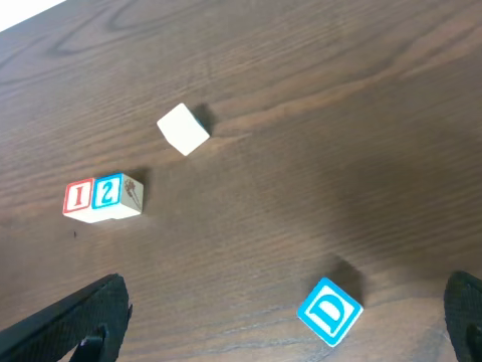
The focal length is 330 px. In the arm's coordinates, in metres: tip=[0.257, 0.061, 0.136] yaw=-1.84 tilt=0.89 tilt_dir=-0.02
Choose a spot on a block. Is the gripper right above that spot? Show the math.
Block: at (329, 311)
Where the gripper would land: (336, 313)
Error right in the image: about -0.005 m
Error up in the image: about 0.002 m
Image right, in the arm's axes = (cos(yaw), sin(yaw)) = (cos(-1.84), sin(-1.84)) = (-0.266, -0.964)
Image up, in the arm's axes = (-sin(yaw), cos(yaw)) = (0.964, -0.266)
Move = error right * image right + error up * image up = -0.005 * (-0.266, -0.964) + 0.002 * (0.964, -0.266) = (0.003, 0.004) m
Goal = tip + move = (0.257, 0.061) + (0.003, 0.004) = (0.260, 0.065) m
Length of the move = sqrt(0.003^2 + 0.004^2) = 0.005 m
Lined up (within 0.02 m)? 0.005 < 0.02, so yes
